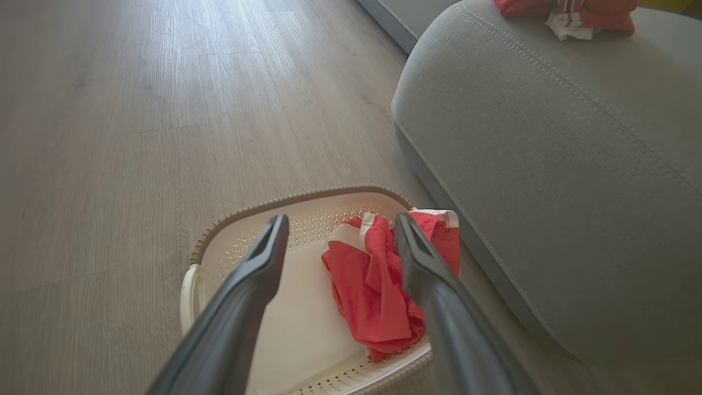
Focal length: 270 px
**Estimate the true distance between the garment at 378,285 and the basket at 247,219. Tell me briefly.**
approx 19.1 cm

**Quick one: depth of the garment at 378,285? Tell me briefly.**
That's 35.4 cm.

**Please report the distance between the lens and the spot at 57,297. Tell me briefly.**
I'd estimate 37.7 cm.

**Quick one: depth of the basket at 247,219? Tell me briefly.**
It's 34.0 cm away.

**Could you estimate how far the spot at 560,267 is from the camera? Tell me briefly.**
32.1 cm or so.

